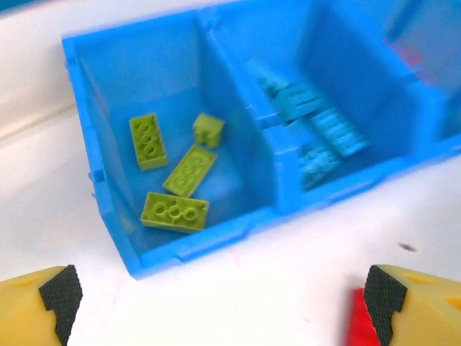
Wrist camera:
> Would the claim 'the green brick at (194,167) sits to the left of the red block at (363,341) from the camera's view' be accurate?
Yes.
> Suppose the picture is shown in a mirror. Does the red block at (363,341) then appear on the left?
Yes.
